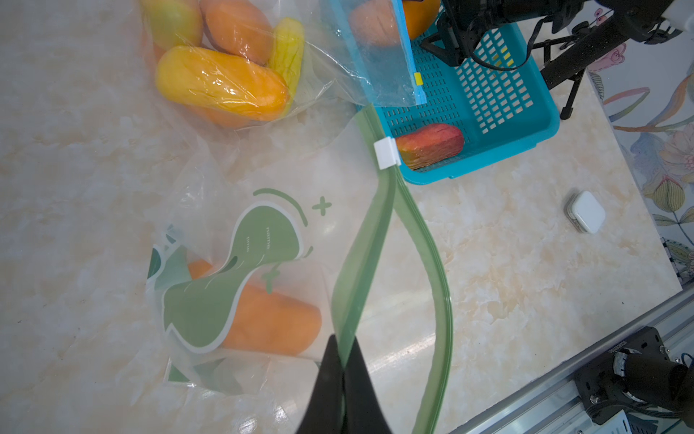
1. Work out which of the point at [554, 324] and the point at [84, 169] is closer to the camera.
the point at [84, 169]
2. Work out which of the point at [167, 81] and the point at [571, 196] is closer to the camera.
the point at [167, 81]
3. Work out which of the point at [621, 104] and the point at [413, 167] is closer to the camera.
the point at [413, 167]
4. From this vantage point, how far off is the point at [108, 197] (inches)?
11.1 inches
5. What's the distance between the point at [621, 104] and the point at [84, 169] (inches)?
39.1 inches
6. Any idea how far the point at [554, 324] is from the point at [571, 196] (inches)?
8.8 inches
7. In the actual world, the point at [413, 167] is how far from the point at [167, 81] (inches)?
11.1 inches
